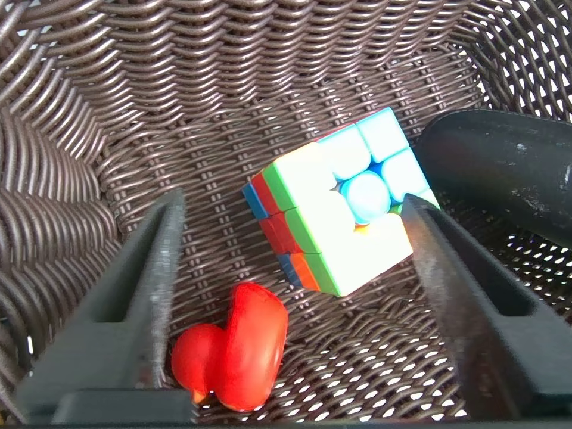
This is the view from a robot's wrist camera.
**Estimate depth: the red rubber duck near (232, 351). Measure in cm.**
15.8 centimeters

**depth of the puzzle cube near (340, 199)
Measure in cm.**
14.7 centimeters

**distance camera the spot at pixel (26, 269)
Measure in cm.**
10.4 centimeters

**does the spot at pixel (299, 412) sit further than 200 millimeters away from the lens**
nope

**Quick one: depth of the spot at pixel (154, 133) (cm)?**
18.8 centimeters

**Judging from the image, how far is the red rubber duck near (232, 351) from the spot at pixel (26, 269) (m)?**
0.085 meters

